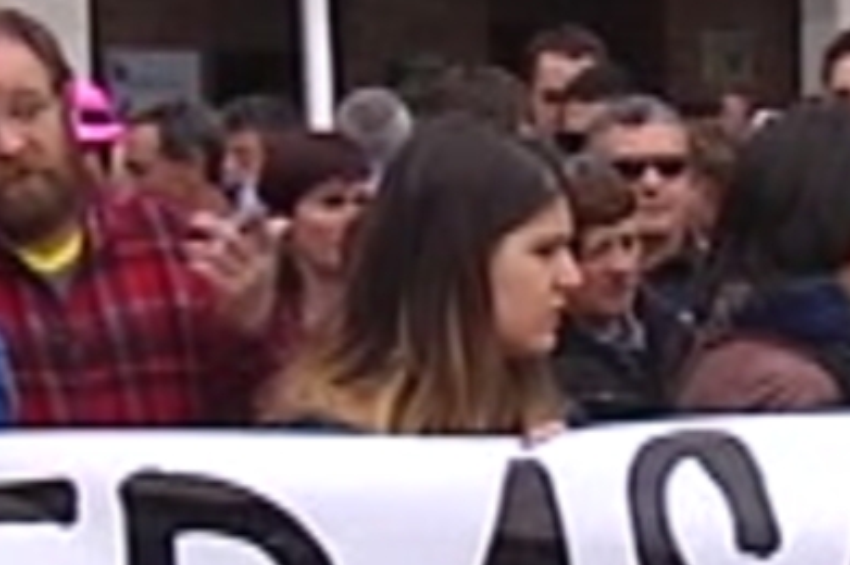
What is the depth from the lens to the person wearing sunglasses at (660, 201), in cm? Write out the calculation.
Opposite edges: (601, 112), (690, 314)
True size across the view ≈ 33.0 cm
Apparent size = √((690 - 601)² + (314 - 112)²) = 221 px
Focal length ≈ 4000 px
Distance = focal length · true size / apparent size = 4000 · 33.0 / 221 = 597.3 cm
